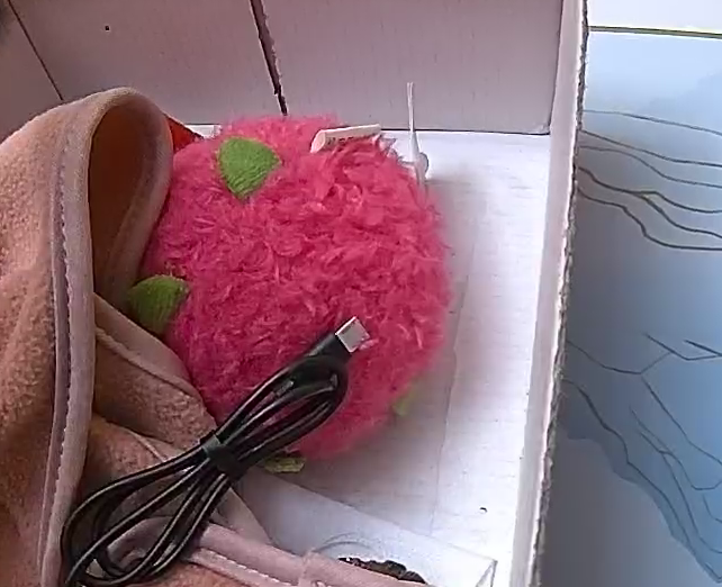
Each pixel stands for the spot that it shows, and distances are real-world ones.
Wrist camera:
The estimated distance from the spot at pixel 602,395 to the spot at pixel 407,554 is eight centimetres.
Of the spot at pixel 602,395 and the spot at pixel 231,345, the one in front from the camera's view is the spot at pixel 231,345.
In camera coordinates, the spot at pixel 313,522 has a depth of twenty-two centimetres.
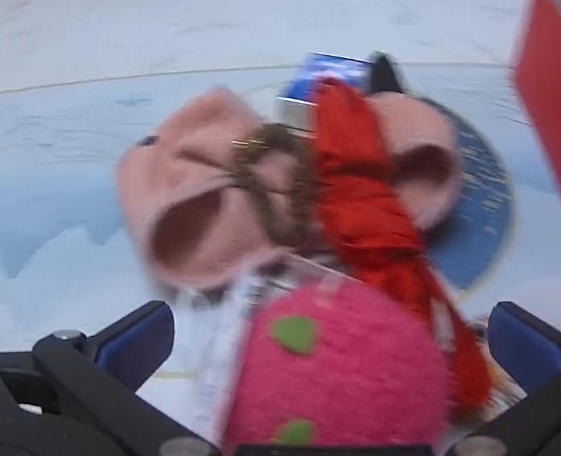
The estimated distance from the spot at pixel 318,391 to the spot at pixel 184,58 is thirty-seven centimetres.
Of the spot at pixel 184,58 and the spot at pixel 361,362, the one in front from the camera's view is the spot at pixel 361,362.
In camera coordinates, the spot at pixel 318,391 has a depth of sixteen centimetres.
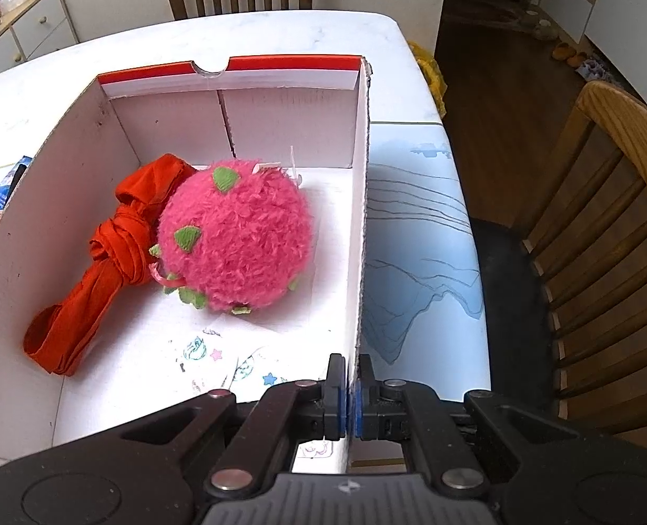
The estimated distance from the spot at pixel 533,129 to the spot at pixel 394,255 is one hundred fifty-four centimetres.
Of the spot at pixel 533,129 and the spot at pixel 572,55, the one in front from the camera's view is the spot at pixel 533,129.
In camera coordinates, the spot at pixel 242,225 has a depth of twenty centimetres.
